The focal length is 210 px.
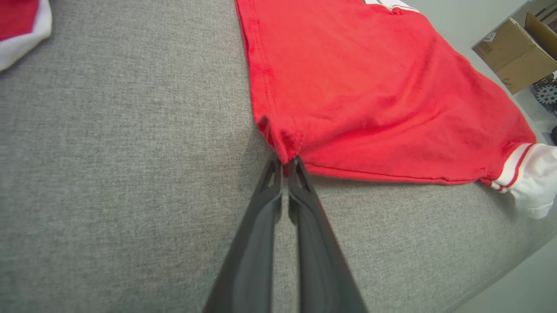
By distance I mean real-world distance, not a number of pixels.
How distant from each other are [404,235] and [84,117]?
211 mm

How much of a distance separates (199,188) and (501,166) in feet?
0.961

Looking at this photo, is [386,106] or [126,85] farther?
[386,106]

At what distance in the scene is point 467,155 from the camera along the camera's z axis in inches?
8.14

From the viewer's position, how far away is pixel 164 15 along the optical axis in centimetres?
15.1

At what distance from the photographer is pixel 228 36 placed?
165 millimetres

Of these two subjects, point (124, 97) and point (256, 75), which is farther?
point (256, 75)

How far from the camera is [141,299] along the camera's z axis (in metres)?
0.087

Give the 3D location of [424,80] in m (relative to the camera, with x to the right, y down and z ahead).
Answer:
(0.153, -0.073, 0.220)

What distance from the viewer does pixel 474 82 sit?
24.8cm

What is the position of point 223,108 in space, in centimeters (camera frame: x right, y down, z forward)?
(-3.5, -2.6, 13.5)

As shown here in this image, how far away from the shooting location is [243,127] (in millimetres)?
135

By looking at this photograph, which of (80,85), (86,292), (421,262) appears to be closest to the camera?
(86,292)

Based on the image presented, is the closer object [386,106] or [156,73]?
[156,73]

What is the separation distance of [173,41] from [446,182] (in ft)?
0.827

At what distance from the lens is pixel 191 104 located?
128 mm

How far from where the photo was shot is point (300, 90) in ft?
0.555

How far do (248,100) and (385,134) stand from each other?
11.6cm

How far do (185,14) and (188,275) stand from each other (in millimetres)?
177

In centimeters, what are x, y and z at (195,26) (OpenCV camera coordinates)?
(-6.3, -9.3, 15.7)

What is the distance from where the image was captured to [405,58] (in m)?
0.234

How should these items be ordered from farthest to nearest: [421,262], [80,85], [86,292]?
[421,262], [80,85], [86,292]

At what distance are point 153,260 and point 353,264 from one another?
0.361ft
